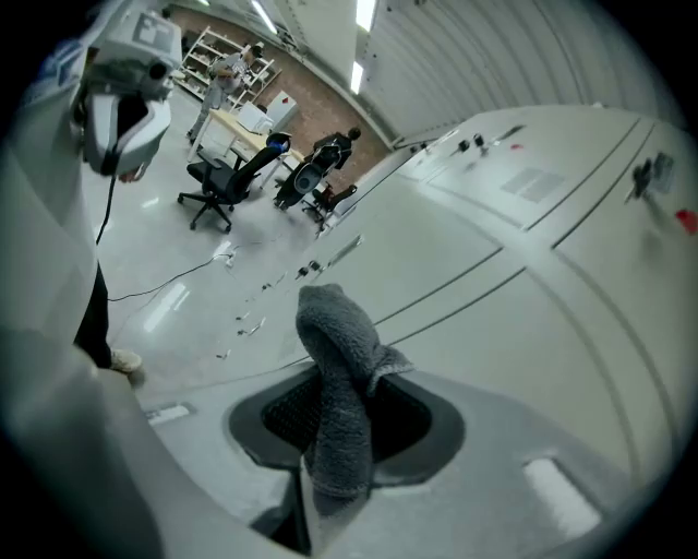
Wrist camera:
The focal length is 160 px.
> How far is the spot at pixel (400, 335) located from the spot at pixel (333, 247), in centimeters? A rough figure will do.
My estimate is 37 centimeters.
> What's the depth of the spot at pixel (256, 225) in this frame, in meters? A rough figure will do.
Roughly 2.01 meters.
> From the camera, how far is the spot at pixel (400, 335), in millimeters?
The camera is 153 millimeters from the spot at pixel (400, 335).
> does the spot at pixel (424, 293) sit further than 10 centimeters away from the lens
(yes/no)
Yes
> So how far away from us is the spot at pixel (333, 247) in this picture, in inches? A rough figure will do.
19 inches.
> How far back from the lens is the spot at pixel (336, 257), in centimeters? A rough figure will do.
Roughly 41 centimeters from the viewpoint.
